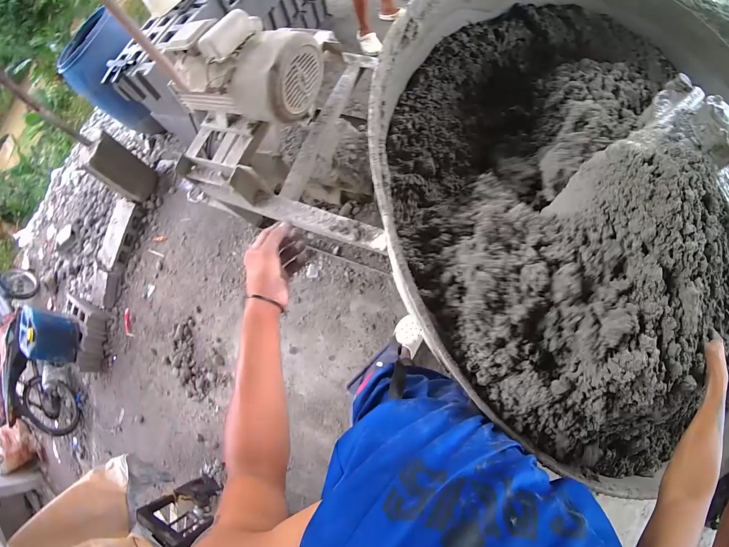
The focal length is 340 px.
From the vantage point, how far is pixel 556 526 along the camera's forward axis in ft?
0.580

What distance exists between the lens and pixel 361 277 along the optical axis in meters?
1.527

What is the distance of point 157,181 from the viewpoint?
6.045 ft

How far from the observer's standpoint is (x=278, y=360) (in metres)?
0.437

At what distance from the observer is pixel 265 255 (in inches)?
17.65

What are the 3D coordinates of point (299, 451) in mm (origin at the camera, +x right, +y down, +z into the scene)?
(-335, 843, 1455)

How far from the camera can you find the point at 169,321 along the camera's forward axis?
1.676 m

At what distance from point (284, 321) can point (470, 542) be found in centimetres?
147.7

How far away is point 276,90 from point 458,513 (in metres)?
0.832

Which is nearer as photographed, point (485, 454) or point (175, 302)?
point (485, 454)

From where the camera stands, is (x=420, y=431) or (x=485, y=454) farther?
(x=420, y=431)

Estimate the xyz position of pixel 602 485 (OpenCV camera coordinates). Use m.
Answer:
(0.352, 0.335, 0.352)

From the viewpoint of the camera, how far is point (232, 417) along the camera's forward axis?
38.2 centimetres

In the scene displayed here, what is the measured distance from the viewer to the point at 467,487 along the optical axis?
0.747 ft

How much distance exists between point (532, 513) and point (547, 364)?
0.758ft

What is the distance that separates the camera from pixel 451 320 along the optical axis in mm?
437

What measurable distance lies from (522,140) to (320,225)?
608 mm

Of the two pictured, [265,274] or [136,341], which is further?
[136,341]

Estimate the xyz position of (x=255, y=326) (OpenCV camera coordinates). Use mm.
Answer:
(-143, 68, 424)

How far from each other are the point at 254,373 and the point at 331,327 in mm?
1112

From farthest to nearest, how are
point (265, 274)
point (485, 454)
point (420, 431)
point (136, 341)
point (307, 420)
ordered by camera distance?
point (136, 341), point (307, 420), point (265, 274), point (420, 431), point (485, 454)

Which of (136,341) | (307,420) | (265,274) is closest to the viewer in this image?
(265,274)

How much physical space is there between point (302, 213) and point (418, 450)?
33.83 inches
